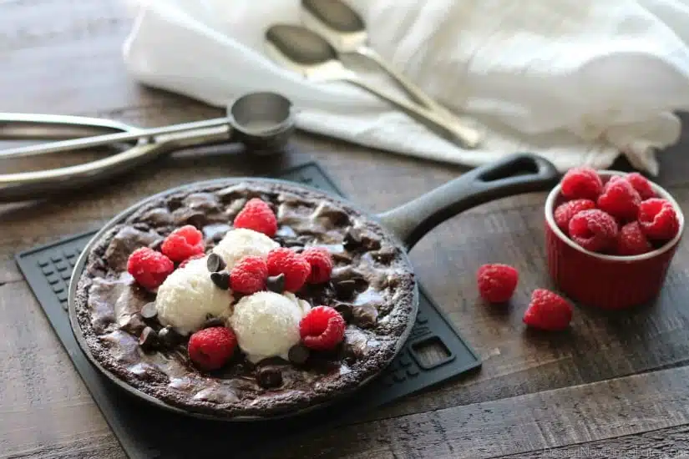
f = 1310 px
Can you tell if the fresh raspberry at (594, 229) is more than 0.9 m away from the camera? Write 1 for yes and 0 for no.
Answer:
0
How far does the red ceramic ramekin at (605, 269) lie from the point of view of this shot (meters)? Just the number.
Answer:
0.676
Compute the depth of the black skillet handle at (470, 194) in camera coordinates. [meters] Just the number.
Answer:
0.720
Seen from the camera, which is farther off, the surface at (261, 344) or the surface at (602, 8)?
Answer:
surface at (602, 8)
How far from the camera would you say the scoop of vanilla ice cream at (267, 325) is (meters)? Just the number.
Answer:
0.634
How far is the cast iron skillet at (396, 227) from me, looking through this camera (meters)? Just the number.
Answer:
0.708
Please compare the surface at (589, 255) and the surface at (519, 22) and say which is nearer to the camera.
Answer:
surface at (589, 255)
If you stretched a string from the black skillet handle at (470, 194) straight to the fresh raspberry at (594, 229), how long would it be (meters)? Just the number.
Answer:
0.080
